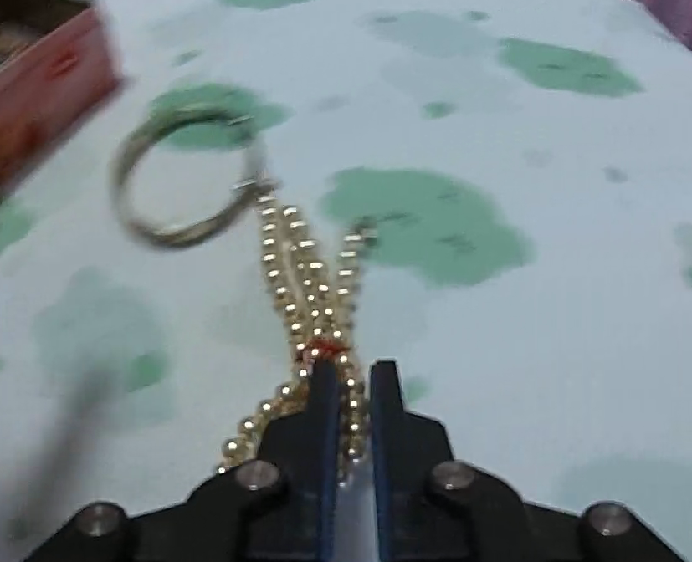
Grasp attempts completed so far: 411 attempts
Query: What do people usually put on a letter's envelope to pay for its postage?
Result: A postage stamp
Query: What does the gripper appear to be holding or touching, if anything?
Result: Strands of shiny gold-coloured beads
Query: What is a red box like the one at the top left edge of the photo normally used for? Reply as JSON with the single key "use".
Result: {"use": "storing or holding things"}
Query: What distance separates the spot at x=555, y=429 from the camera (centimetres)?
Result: 12.4
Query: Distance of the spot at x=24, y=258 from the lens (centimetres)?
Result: 16.8
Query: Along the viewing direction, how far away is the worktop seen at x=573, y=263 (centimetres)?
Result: 15.3
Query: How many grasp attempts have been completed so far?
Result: So far, 411 grasp attempts have been completed.
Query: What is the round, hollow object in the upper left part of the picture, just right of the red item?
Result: A metallic ring or bangle
